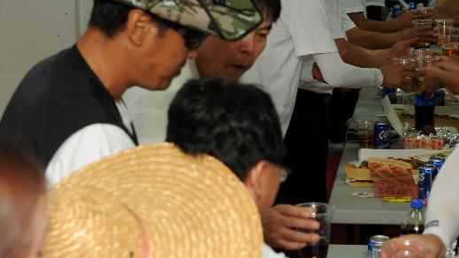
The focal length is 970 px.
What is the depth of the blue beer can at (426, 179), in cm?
332.6
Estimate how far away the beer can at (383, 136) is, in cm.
419.1
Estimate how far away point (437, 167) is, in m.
3.576
